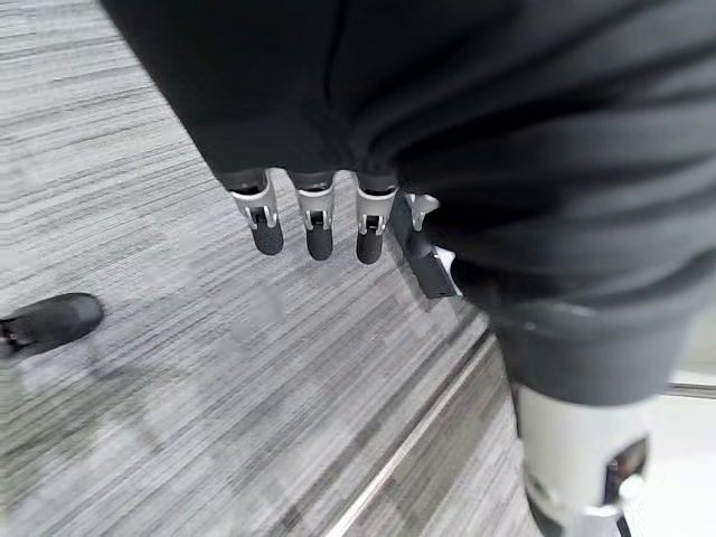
**Question:** I'm checking: point (524, 511) further than 600 mm from the camera? Write 1 for yes and 0 for no.
**Answer:** 1

**Question:** Depth estimate for point (242, 309), please.
**Answer:** 612 mm

**Question:** the depth at point (210, 139)?
**Answer:** 85 mm

**Question:** Judge whether point (503, 303) lies more than 100 mm away from the camera. Write 1 for yes and 0 for no.
**Answer:** 0

**Question:** Tell me how far into the scene point (346, 347) sits, measured from the camera.
**Answer:** 725 mm

